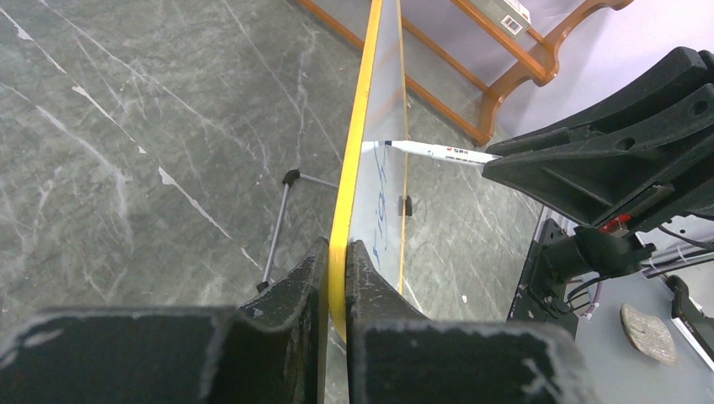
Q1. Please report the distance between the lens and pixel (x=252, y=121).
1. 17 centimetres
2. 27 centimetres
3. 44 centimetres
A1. 3

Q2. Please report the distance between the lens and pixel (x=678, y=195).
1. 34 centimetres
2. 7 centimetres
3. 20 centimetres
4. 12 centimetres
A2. 3

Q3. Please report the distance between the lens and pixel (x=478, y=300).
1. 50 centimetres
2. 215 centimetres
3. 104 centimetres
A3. 1

